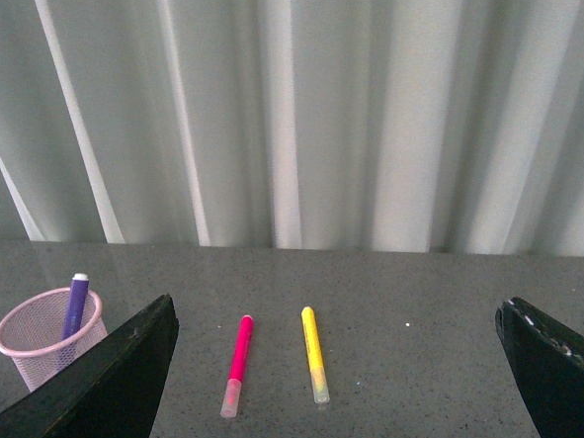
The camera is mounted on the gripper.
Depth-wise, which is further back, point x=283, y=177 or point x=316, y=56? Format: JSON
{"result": "point x=283, y=177"}
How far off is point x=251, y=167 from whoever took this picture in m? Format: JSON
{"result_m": 0.639}
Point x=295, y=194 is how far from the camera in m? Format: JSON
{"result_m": 0.599}
